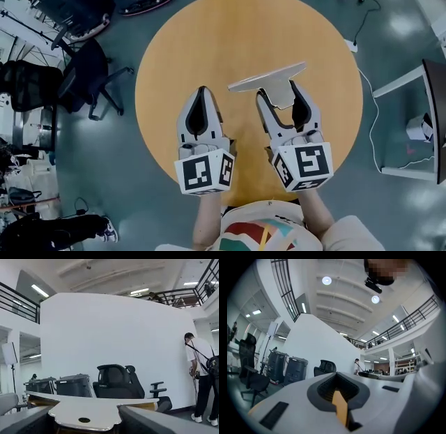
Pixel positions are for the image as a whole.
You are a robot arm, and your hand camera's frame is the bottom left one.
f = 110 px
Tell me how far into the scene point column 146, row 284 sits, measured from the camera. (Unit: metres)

approx. 7.247 m

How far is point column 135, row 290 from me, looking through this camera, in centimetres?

approx. 733.2 cm

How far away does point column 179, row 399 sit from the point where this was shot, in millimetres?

approx. 2037 mm

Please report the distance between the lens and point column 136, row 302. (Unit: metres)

approx. 2.593 m

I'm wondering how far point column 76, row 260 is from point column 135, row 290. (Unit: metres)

approx. 4.515 m

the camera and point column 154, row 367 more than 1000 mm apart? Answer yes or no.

yes

